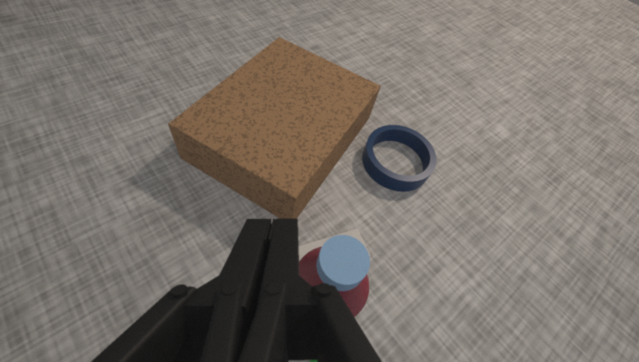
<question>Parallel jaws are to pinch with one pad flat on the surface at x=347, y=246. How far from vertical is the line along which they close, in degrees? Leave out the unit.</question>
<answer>0</answer>
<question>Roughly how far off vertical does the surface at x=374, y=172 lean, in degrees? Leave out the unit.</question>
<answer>1</answer>
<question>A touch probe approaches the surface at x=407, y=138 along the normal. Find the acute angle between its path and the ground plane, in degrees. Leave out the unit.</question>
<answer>0</answer>
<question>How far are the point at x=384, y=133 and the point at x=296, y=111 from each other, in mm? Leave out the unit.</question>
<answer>131</answer>
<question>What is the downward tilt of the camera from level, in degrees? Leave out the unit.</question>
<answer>56</answer>
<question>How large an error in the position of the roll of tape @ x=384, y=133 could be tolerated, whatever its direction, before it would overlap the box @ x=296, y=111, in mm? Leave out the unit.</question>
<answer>19</answer>
